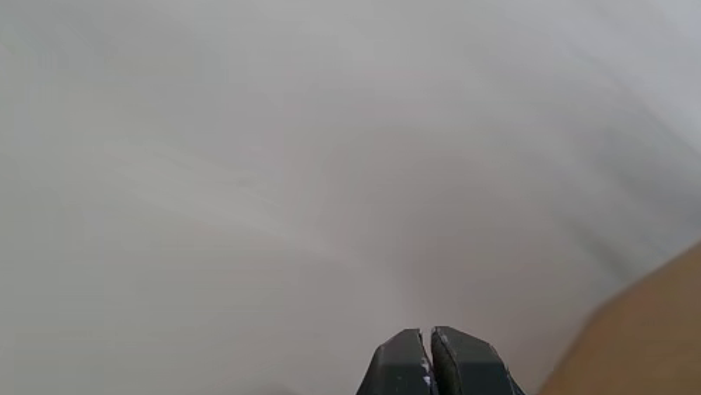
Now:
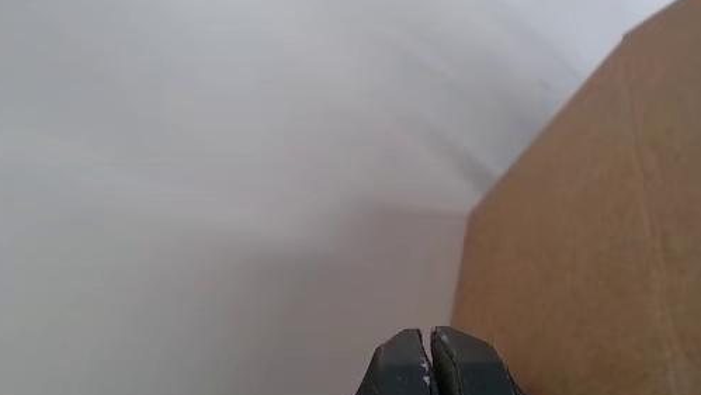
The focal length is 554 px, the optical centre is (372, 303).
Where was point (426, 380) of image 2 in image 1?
on the gripper
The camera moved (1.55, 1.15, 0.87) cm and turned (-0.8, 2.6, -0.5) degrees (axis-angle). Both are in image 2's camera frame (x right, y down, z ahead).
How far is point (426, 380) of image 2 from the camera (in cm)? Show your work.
In image 1: it moves with the camera, so can't triangulate
Depth by eye ≈ 7.3 cm
